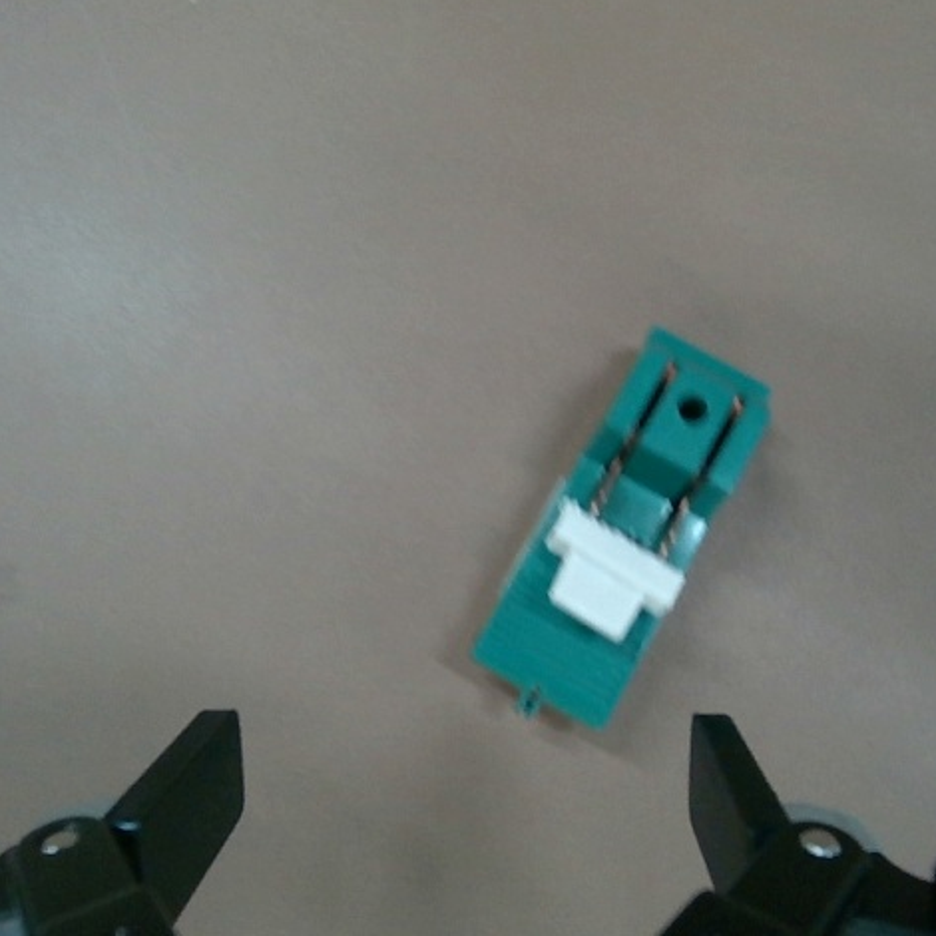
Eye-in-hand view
Along the approach vector, what's the offset from the TCP to the switch seen at (638,556), in inches?
approximately 2.0 inches

Looking through the wrist camera, do I go up or down to face the switch seen at (638,556) head-on?
up

Is the gripper currently to the right of the switch seen at (638,556), so that it must move left? True or false?
false

